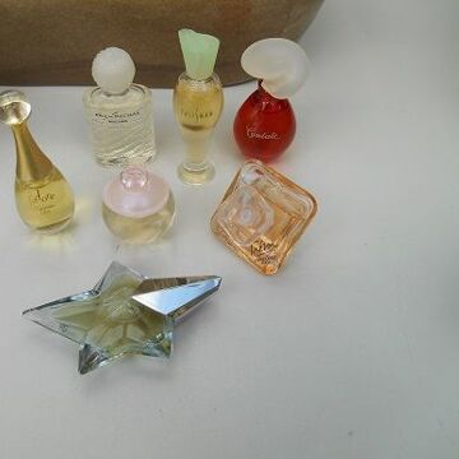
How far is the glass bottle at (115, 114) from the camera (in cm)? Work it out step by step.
Edge pixels: (114, 47), (122, 165)
Physical span ≈ 6.2 cm
Span in the image = √((122 − 114)² + (165 − 47)²) = 118 px
Focal length ≈ 460 px
Depth = focal length × physical span ÷ span in the image = 460 × 6.2 ÷ 118 = 24.2 cm
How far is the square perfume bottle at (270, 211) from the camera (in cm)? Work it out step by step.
Edge pixels: (287, 177), (237, 256)
Physical span ≈ 4.2 cm
Span in the image = √((287 − 237)² + (256 − 177)²) = 93 px
Depth = focal length × physical span ÷ span in the image = 460 × 4.2 ÷ 93 = 20.8 cm
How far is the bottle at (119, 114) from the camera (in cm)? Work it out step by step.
Edge pixels: (113, 47), (123, 165)
Physical span ≈ 6.2 cm
Span in the image = √((123 − 113)² + (165 − 47)²) = 118 px
Depth = focal length × physical span ÷ span in the image = 460 × 6.2 ÷ 118 = 24.2 cm
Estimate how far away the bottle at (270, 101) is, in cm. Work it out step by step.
Edge pixels: (280, 38), (257, 160)
Physical span ≈ 6.3 cm
Span in the image = √((280 − 257)² + (160 − 38)²) = 124 px
Depth = focal length × physical span ÷ span in the image = 460 × 6.3 ÷ 124 = 23.4 cm
